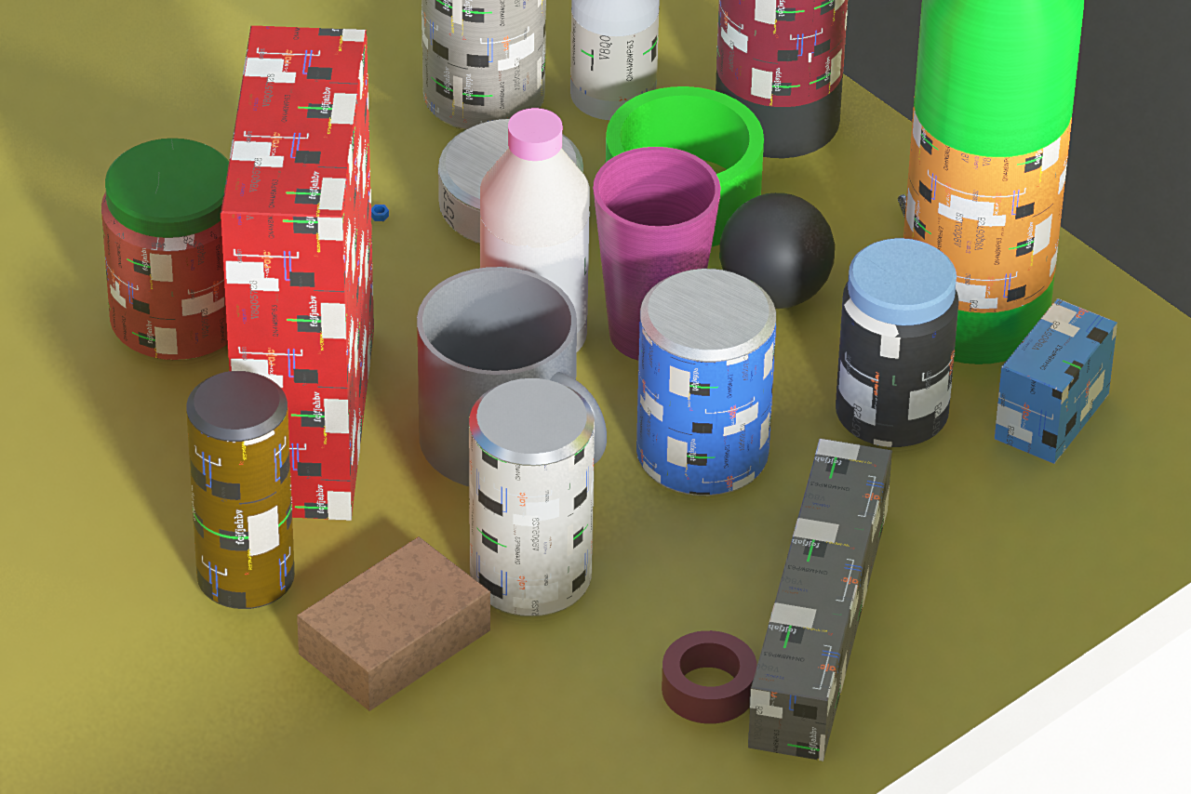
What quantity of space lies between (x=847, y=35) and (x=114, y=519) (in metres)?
1.409

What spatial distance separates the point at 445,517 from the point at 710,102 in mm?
343

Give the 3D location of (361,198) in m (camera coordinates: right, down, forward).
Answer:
(-0.128, -0.108, 2.575)

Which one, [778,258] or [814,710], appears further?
[778,258]

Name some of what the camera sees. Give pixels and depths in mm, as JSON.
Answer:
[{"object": "ball", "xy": [779, 247], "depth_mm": 2685}]

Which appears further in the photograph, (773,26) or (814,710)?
(773,26)

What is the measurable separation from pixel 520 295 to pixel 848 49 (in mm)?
1277

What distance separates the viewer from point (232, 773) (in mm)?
2463

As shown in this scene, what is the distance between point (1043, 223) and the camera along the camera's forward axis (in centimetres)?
264.3

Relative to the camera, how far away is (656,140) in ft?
9.239

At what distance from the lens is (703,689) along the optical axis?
2.486m

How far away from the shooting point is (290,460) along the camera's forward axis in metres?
2.571

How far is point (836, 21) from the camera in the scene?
2.778 metres

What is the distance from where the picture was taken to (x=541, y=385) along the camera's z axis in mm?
2504

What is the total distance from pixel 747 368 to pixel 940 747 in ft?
0.770

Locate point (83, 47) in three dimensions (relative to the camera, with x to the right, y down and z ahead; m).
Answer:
(-0.314, -0.214, 2.897)

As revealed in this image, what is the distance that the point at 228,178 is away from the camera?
2469 millimetres
